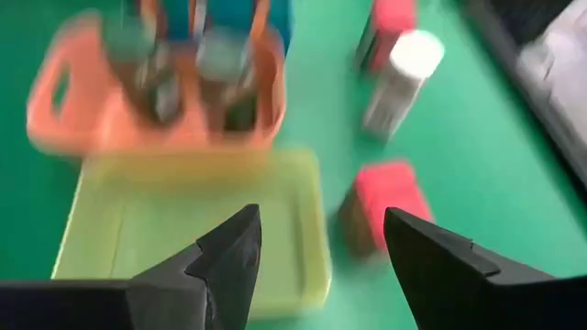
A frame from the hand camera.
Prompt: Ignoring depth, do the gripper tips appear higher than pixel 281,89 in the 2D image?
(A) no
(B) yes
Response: (A) no

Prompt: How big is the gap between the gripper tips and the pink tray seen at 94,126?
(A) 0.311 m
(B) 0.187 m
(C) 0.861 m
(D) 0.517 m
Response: (A) 0.311 m

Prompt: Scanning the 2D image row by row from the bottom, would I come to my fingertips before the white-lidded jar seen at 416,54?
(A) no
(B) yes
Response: (B) yes

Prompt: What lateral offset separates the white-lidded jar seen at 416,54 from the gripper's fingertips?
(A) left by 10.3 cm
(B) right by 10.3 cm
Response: (B) right by 10.3 cm

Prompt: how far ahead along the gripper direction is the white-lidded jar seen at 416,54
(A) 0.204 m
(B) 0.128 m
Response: (A) 0.204 m

